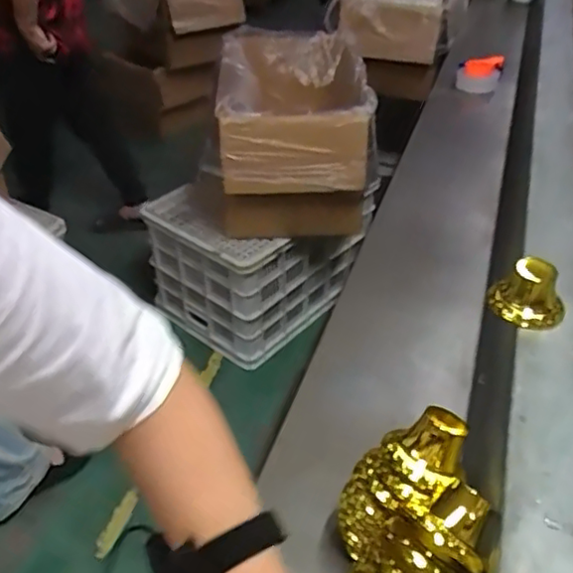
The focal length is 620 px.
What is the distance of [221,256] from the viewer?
1.768 m

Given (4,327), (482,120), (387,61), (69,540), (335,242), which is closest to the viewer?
(4,327)

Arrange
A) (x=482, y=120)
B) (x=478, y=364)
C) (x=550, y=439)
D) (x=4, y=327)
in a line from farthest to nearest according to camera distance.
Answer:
1. (x=482, y=120)
2. (x=478, y=364)
3. (x=550, y=439)
4. (x=4, y=327)

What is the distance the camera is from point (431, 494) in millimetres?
643

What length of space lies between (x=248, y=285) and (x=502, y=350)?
948 mm

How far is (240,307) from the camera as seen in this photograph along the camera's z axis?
6.003 ft

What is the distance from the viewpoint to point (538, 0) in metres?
2.275

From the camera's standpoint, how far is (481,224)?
4.550 feet

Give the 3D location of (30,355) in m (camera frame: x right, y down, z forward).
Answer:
(-0.130, 0.035, 0.312)

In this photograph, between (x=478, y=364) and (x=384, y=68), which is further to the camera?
(x=384, y=68)

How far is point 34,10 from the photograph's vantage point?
187.7 centimetres

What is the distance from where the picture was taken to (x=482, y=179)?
1.509 metres

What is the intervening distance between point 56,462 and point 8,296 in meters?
1.524

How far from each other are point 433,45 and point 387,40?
0.620ft

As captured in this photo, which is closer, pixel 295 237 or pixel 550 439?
pixel 550 439

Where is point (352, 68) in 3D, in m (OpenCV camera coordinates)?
(0.196, -0.653, 1.833)

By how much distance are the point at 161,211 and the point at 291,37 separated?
0.687 m

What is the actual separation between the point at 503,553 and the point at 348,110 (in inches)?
49.66

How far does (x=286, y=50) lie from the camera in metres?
1.879

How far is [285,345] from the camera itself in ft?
6.712

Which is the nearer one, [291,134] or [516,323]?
[516,323]

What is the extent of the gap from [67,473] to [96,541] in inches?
8.63

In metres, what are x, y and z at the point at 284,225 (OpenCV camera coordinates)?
(-0.006, -0.179, 1.822)
